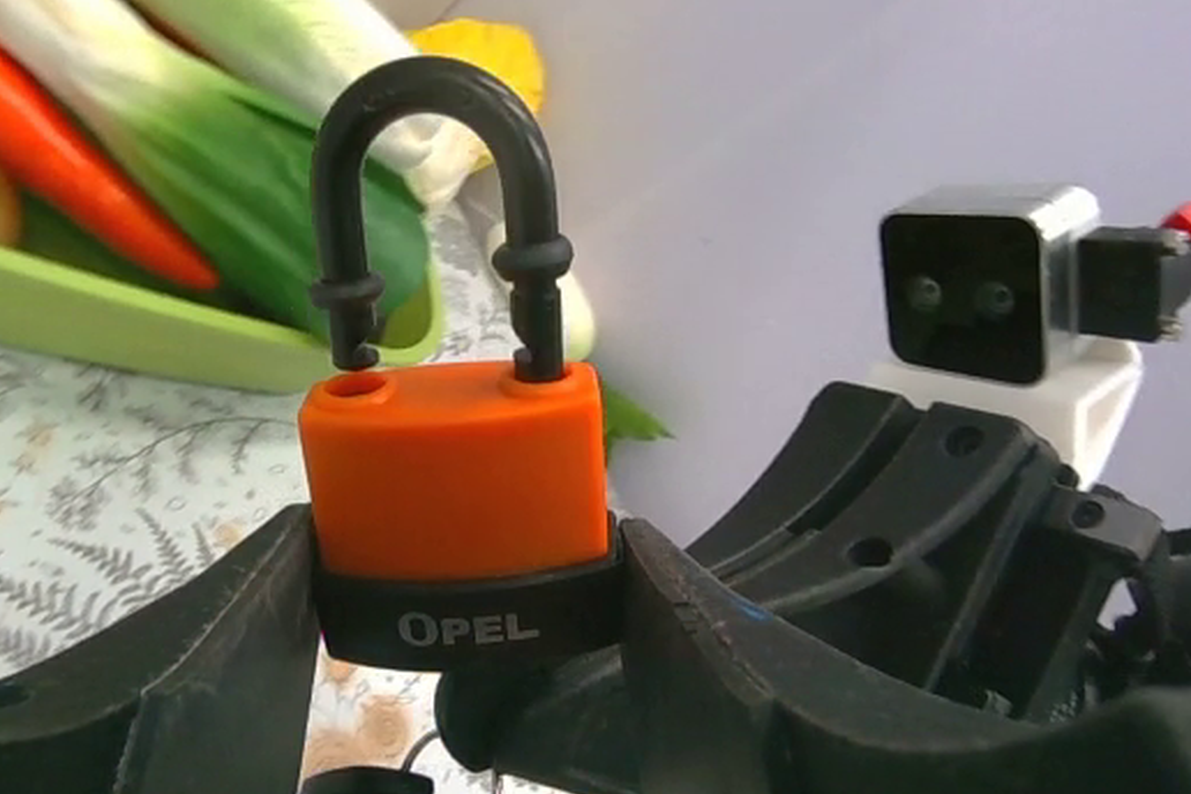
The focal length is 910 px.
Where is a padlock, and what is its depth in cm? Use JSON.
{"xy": [458, 488], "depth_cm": 12.2}
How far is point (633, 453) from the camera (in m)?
0.752
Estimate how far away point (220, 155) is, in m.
0.370
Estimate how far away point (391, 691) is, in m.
0.457
